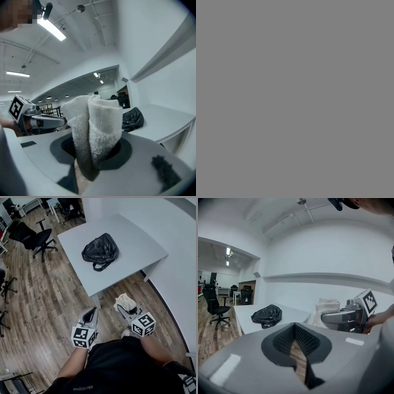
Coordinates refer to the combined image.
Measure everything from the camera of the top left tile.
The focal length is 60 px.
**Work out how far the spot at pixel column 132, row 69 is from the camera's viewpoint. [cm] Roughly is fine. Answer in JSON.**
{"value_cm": 134}

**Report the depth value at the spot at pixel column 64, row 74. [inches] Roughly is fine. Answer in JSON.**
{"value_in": 98}

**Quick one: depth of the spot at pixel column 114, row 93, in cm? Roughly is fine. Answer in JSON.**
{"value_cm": 559}

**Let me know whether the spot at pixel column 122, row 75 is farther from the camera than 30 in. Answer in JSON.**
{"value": true}

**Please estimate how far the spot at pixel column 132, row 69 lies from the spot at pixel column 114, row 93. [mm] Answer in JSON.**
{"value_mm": 4318}

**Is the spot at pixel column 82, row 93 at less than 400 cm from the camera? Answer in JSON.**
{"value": false}

